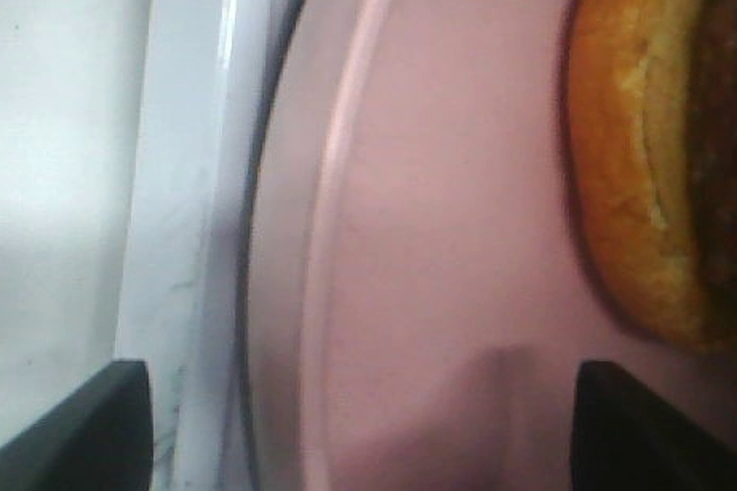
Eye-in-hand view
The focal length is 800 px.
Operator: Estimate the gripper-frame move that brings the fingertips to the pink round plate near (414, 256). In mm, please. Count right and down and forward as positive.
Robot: +8, -16, +23
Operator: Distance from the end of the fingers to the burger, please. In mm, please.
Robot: 78
